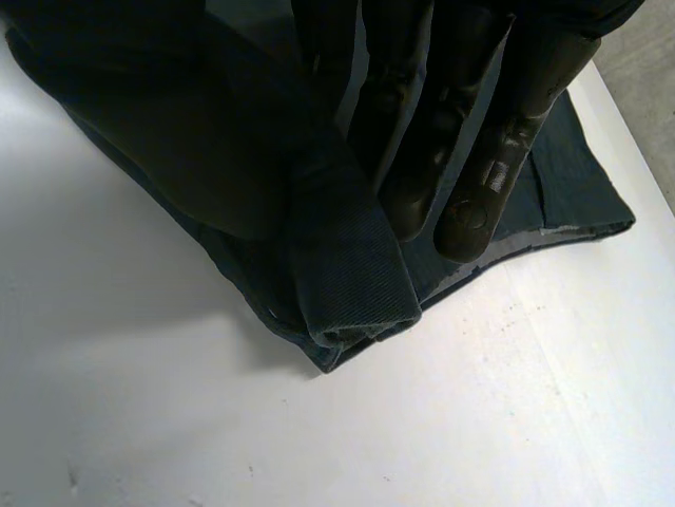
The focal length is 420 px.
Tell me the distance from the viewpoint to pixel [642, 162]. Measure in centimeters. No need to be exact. Somewhere near 62 cm.
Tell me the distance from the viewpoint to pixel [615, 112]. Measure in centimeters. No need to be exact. Somewhere near 63 cm.
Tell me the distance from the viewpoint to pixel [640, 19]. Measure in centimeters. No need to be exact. Somewhere near 61 cm.
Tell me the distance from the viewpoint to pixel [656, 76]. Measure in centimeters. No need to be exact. Somewhere near 60 cm.
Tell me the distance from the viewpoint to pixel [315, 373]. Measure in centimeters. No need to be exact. Somewhere near 15 cm.
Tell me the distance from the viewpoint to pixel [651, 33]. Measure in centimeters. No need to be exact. Somewhere near 60 cm.
